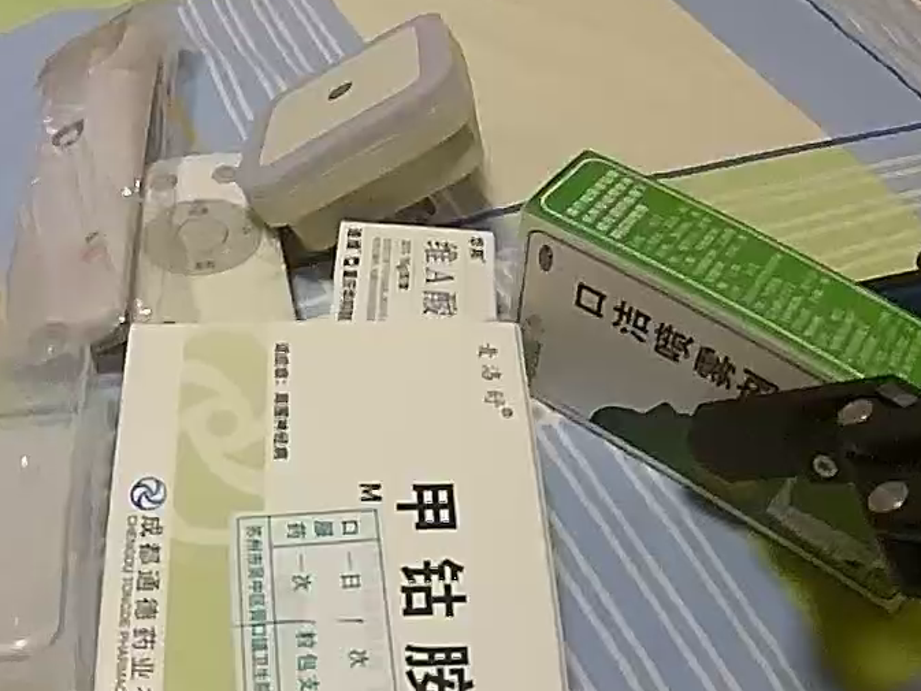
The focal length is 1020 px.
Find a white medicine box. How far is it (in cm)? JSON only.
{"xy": [335, 624], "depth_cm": 14.7}
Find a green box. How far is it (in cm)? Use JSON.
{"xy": [719, 309], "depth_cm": 19.4}
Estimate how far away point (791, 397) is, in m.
0.18
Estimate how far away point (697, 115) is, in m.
0.33
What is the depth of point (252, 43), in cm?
35.1
